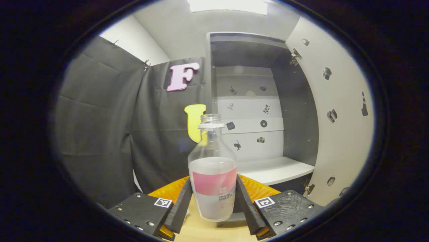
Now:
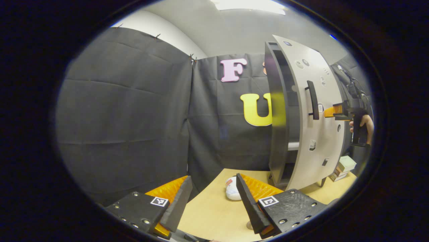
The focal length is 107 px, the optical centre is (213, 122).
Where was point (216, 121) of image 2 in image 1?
[156, 137]
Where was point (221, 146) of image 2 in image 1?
[164, 166]
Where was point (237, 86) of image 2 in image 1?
[183, 95]
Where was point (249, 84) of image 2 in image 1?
[197, 92]
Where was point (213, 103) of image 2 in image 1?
[155, 115]
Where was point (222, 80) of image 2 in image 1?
[168, 89]
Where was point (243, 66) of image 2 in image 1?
[194, 71]
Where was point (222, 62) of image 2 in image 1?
[172, 67]
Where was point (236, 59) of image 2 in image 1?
[188, 63]
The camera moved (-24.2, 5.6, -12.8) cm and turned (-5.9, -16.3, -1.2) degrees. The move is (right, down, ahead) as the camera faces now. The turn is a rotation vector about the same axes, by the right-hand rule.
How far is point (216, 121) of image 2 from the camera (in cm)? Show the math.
Same point in image 1: (156, 137)
Lens distortion: too large to triangulate
Depth by eye ≈ 99.5 cm
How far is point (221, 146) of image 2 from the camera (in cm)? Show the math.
Same point in image 1: (164, 166)
Lens distortion: too large to triangulate
Depth by eye ≈ 95.6 cm
